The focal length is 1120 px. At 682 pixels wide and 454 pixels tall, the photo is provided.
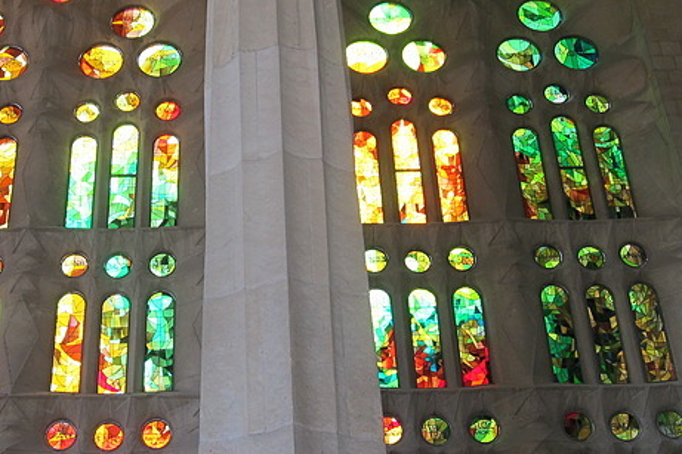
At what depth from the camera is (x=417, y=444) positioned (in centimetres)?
1597

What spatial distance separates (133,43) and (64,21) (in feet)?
4.28

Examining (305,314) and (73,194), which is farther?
(73,194)

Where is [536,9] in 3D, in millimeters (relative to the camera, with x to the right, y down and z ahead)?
(3481, -3897, 20364)

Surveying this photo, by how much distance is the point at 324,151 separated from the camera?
8040 millimetres

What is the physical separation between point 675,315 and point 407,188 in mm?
4554

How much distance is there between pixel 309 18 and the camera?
28.4 ft

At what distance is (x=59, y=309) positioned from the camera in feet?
55.5

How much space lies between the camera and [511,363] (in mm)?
16627

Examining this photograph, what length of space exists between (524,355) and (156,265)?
5.73 m

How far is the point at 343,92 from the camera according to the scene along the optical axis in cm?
856

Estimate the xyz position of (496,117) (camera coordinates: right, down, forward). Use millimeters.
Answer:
(2577, -1827, 18914)

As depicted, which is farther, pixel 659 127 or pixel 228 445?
pixel 659 127

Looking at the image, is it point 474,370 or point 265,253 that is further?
point 474,370

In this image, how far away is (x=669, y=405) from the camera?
53.8 ft

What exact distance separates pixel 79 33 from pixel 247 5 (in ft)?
37.8

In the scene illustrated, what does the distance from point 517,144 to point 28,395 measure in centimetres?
896

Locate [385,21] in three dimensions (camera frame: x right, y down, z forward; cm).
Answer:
(78, -367, 2006)

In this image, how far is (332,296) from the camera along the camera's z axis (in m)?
7.35

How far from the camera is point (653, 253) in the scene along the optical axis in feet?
57.5

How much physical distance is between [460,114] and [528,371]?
4786 mm
